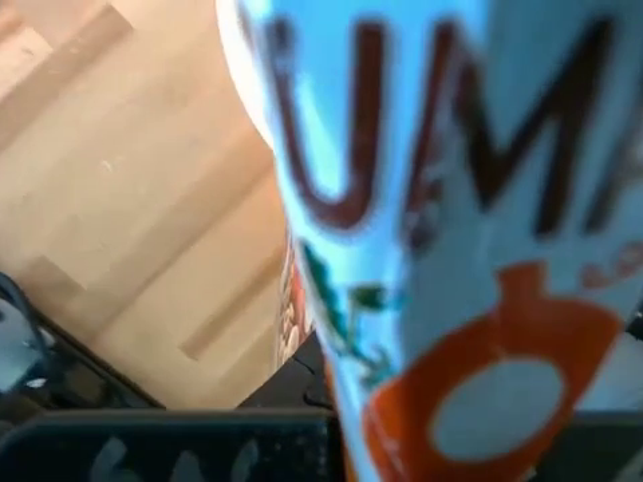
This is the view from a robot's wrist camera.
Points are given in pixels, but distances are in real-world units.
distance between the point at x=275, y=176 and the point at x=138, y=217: 114 millimetres.
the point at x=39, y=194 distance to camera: 322 millimetres.
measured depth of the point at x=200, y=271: 361 millimetres.
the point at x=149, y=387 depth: 362 millimetres.
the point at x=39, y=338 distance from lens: 319 millimetres.
